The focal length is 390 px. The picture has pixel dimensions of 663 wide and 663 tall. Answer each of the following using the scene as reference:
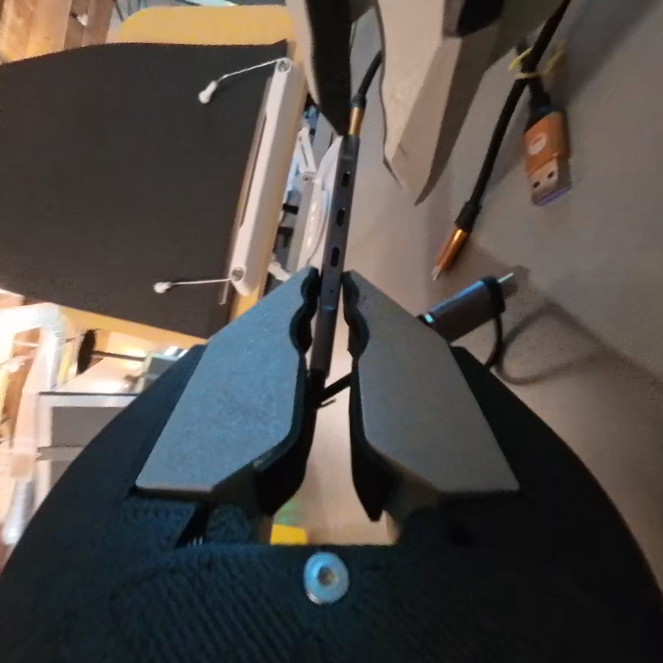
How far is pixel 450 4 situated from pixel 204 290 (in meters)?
0.319

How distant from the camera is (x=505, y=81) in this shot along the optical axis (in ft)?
0.555

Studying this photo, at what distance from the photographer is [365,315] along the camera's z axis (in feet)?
0.347

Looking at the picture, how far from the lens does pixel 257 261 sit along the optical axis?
0.339 m

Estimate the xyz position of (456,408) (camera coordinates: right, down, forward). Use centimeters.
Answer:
(2.5, 1.5, 8.0)

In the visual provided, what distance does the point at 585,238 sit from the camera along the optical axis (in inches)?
4.66

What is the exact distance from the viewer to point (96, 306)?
386mm

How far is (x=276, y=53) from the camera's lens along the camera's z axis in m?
0.346

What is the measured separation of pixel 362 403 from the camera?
0.081 meters

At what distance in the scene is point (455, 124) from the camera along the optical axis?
0.103 metres

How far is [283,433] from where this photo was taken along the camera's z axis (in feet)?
0.245

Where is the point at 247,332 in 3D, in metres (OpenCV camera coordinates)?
(-0.022, 0.000, 0.099)

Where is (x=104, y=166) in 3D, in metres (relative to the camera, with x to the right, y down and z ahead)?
(-0.241, -0.177, 0.397)
